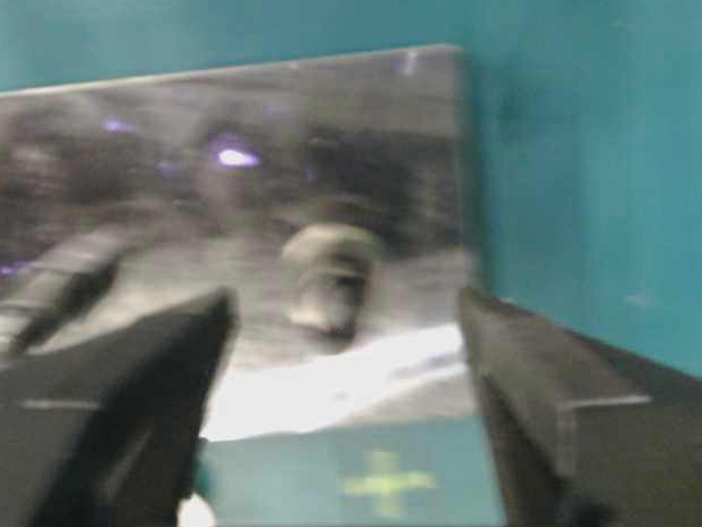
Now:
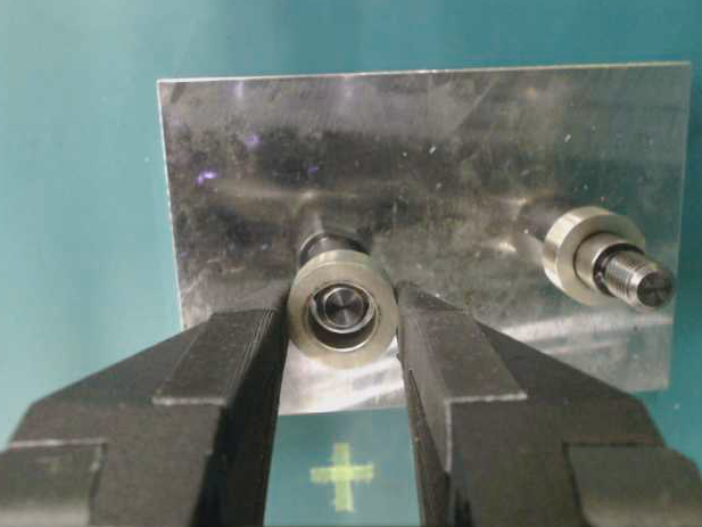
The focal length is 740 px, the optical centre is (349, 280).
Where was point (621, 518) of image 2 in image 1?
on the gripper
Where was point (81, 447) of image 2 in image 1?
on the gripper
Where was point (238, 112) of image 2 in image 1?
out of view
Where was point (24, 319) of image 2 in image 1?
out of view
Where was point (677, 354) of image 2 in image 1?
hidden
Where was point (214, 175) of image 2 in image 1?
out of view
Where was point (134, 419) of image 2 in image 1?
on the gripper
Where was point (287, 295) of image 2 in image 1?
on the gripper
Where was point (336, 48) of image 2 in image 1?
[84, 55]
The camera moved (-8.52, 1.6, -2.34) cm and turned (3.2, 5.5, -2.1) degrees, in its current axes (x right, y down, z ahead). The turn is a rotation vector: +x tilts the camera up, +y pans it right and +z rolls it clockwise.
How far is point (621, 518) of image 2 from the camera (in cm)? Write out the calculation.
In image 1: it moves with the camera, so can't triangulate
Estimated depth ≈ 7.8 cm
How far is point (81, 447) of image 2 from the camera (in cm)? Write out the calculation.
In image 1: it moves with the camera, so can't triangulate
Estimated depth ≈ 8.0 cm
